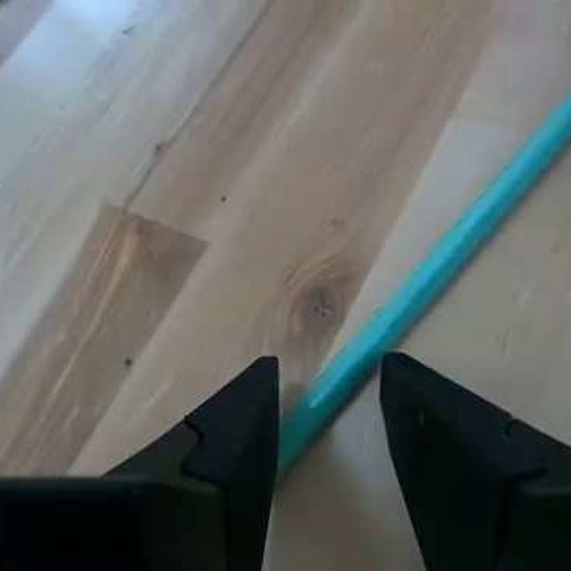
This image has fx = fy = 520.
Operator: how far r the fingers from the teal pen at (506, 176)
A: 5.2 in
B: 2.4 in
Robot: B
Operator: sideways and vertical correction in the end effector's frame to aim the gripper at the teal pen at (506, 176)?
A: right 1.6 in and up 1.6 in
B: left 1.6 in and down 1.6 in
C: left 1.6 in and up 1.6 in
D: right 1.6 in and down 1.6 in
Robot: A
